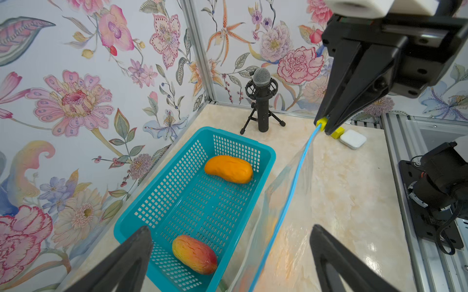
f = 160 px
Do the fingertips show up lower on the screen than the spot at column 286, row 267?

no

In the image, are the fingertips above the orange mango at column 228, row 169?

no

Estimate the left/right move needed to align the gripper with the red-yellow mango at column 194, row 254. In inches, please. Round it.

3in left

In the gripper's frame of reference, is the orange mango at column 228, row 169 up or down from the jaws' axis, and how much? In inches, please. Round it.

7in down

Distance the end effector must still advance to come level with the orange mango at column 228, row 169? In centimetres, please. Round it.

32cm

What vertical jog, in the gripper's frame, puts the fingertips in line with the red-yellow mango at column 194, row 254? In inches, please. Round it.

10in down

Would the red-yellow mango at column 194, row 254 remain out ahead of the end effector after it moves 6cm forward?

yes

